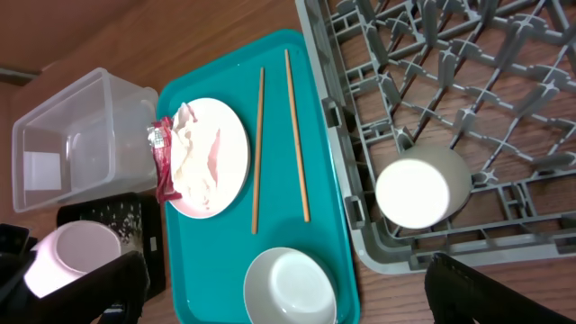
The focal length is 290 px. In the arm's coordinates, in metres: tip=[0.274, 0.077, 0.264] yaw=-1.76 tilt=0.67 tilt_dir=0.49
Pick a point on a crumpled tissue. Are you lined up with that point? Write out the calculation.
Crumpled tissue: pixel (192, 143)
Spot straight below the gripper: (390, 207)
Error right in the picture ≈ -0.287 m
Error up in the picture ≈ 0.086 m
Picture right, in the arm's axes = (cos(yaw), sin(yaw)) = (cos(-1.76), sin(-1.76)) = (-0.188, -0.982)
Picture up, in the arm's axes = (-sin(yaw), cos(yaw)) = (0.982, -0.188)
Move = error right · picture right + error up · picture up = -0.287 · (-0.188, -0.982) + 0.086 · (0.982, -0.188) = (0.138, 0.266) m
Target = tip + move = (0.274, 0.077) + (0.138, 0.266) = (0.412, 0.343) m
Distance to move = √(0.138² + 0.266²) = 0.300 m
Lined up (within 0.02 m)? 0.300 ≥ 0.02, so no
